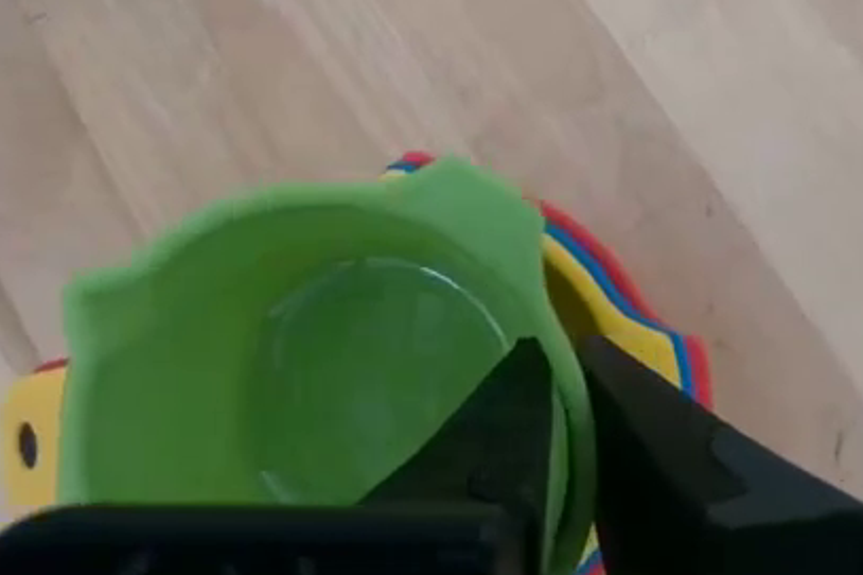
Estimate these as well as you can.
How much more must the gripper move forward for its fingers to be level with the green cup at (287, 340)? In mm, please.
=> 14 mm
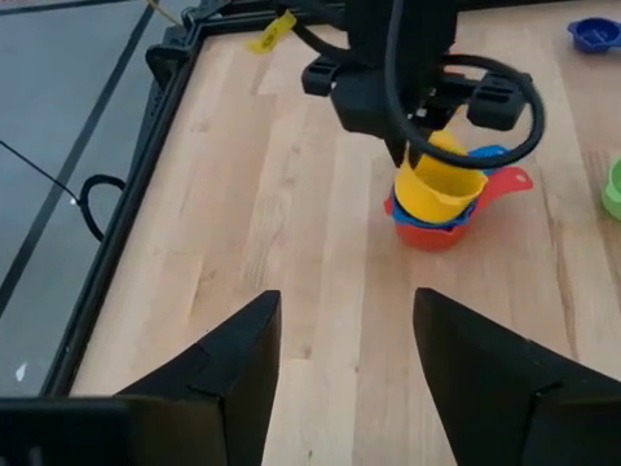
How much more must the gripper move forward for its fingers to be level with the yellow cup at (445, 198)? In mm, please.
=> 260 mm
